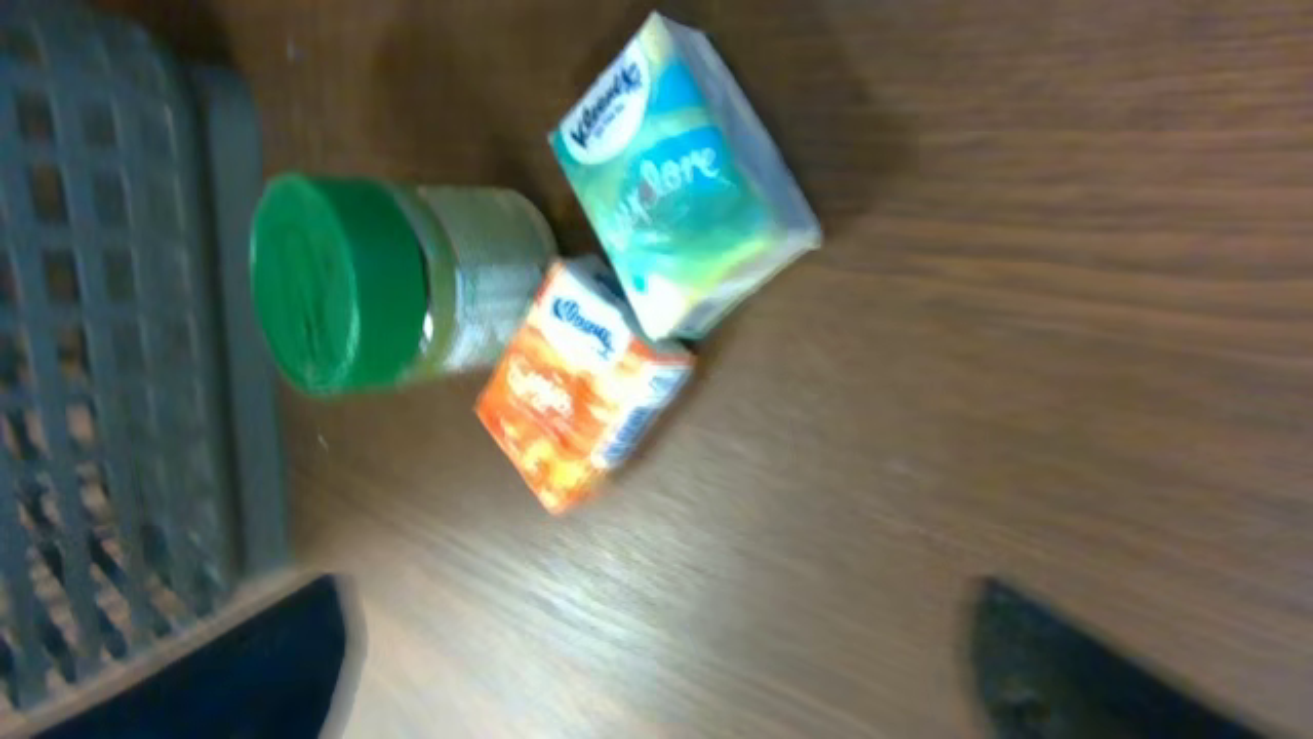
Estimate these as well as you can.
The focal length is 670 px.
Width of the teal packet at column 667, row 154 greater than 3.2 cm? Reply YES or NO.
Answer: YES
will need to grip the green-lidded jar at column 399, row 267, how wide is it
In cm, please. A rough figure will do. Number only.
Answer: 6
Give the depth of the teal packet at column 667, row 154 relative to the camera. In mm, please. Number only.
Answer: 176
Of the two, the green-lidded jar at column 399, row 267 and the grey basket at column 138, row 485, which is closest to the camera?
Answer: green-lidded jar
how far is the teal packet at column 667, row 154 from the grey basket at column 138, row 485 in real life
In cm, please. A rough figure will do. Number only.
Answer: 35
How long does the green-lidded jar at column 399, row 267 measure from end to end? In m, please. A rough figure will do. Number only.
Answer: 0.09
